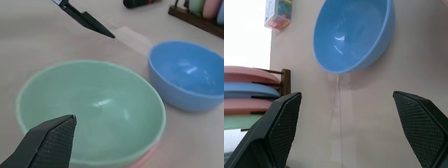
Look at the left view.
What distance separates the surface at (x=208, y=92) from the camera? Around 32.8 cm.
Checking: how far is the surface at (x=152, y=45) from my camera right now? Close to 44.8 cm.
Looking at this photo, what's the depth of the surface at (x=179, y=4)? I'd estimate 64.8 cm.
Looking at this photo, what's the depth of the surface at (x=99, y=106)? It's about 28.5 cm away.
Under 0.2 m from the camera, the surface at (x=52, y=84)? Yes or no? no
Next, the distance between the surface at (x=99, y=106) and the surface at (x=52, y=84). I'd say 6.7 cm.
